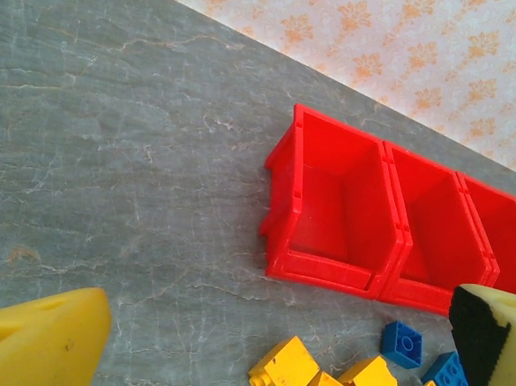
Operator: Considering the orange brick located at (x=285, y=365) and the bins located at (x=327, y=205), which is farther from the gripper's fingertip position?
Robot: The bins
Operator: Someone wants to drag the orange brick located at (x=285, y=365) to the blue brick located at (x=401, y=344). Do they drag it right or left in the picture?
Robot: Right
Operator: To land on the bins located at (x=327, y=205), should the blue brick located at (x=401, y=344) move up or down on screen?
Robot: Up
Operator: If the camera-carrying gripper advances 8 centimeters, do the fingertips travel past the point even with the blue brick located at (x=401, y=344)?
Robot: No
